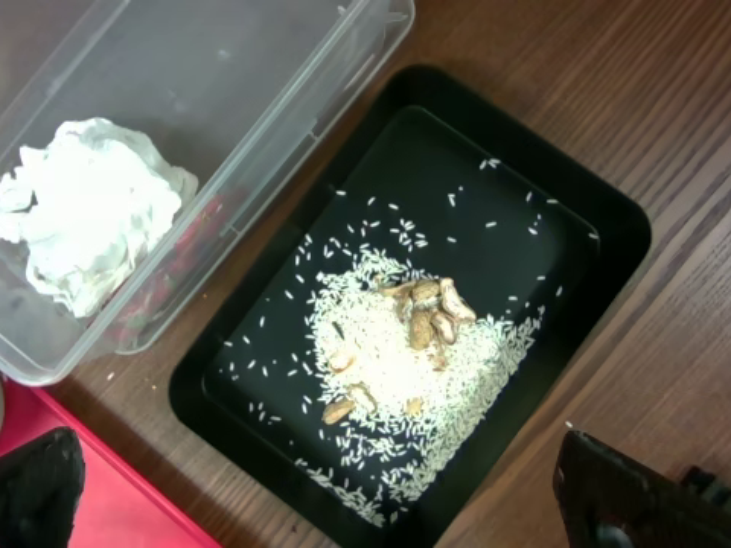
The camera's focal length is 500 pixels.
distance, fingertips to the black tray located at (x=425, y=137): 28.3 centimetres
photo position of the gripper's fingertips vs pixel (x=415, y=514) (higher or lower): higher
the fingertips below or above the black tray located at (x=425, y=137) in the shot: below
